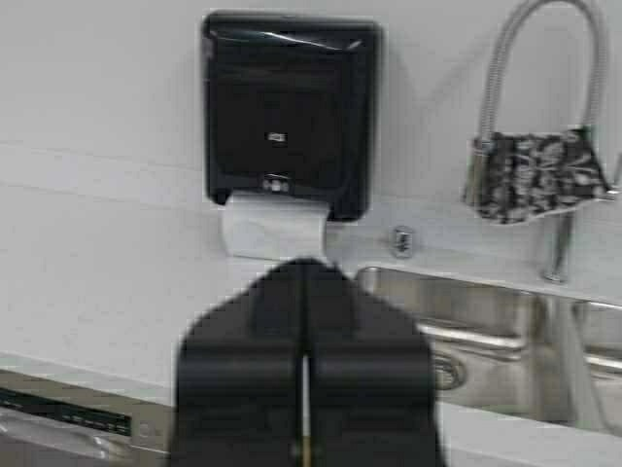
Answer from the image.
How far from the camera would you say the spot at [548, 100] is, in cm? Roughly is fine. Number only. 111
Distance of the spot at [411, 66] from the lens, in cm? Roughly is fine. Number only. 114
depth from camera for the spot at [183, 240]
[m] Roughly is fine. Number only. 1.23
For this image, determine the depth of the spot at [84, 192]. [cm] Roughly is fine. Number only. 140
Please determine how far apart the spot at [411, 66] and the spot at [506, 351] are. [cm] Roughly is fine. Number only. 54
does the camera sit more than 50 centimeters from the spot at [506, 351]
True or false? True.
